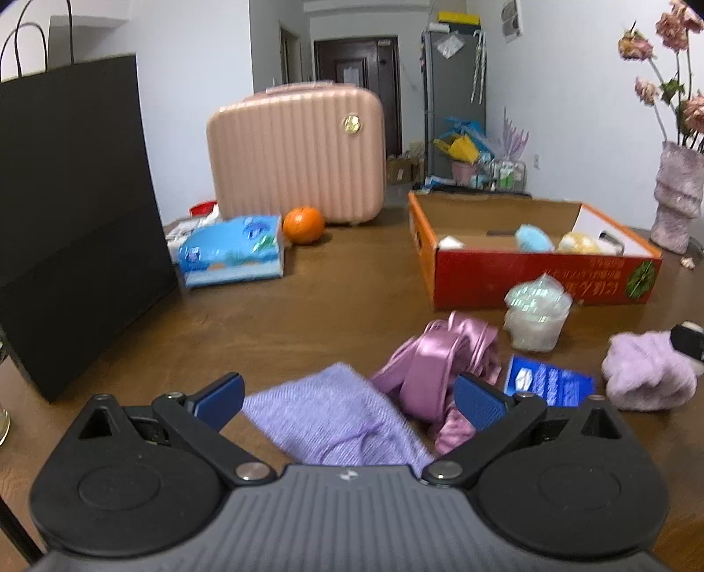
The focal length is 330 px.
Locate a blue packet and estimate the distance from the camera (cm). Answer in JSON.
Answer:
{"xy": [549, 384], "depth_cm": 19.9}

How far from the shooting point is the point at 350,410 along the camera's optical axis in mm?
185

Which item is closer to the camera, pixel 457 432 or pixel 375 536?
pixel 375 536

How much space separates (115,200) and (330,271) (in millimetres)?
285

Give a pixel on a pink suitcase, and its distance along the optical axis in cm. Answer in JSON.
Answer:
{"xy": [295, 153], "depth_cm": 49.5}

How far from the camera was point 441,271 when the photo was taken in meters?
0.31

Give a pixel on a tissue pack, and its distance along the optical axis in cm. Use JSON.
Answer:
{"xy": [234, 250], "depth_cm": 38.8}

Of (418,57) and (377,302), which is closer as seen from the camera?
(377,302)

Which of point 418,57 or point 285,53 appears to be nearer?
point 285,53

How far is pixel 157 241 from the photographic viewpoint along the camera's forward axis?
0.37 m

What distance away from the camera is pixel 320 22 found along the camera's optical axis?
11.191 ft

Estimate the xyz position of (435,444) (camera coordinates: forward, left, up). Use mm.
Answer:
(183, -52, -92)

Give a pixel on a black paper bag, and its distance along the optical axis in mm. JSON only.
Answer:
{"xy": [74, 212], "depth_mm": 242}

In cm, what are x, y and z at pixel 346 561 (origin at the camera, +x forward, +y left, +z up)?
(3.7, 0.1, -3.9)

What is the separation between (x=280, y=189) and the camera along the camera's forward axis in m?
0.53

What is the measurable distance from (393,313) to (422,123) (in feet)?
15.21

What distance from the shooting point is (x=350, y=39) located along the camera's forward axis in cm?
357.9

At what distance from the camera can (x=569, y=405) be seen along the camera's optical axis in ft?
0.59

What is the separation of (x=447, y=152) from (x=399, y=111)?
2.08 metres

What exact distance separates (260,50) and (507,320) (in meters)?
3.04

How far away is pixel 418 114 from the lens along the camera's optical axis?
4086 millimetres

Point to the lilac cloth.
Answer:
[641,375]

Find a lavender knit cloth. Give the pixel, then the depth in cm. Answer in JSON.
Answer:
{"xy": [335, 412], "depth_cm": 18.5}
